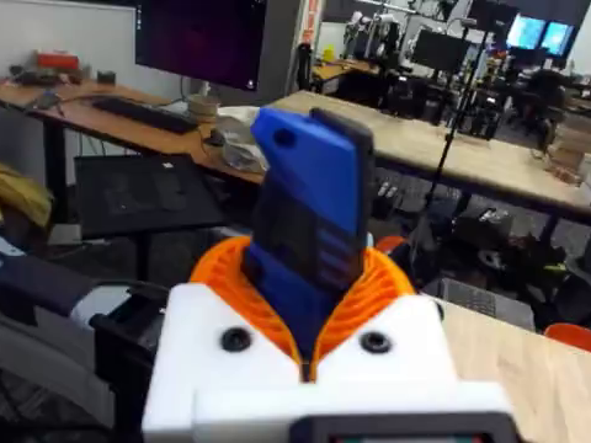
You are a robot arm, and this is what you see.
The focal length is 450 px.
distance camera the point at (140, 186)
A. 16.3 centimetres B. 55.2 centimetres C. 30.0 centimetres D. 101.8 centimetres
D.
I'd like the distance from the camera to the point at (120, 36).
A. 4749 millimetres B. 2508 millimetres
B.
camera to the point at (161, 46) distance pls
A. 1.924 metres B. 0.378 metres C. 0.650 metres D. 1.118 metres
A.
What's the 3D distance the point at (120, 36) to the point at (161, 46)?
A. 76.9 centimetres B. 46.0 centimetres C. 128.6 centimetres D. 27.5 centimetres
A.
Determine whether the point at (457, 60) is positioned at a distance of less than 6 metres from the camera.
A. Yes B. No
A.
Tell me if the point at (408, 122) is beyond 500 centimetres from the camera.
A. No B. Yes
A.
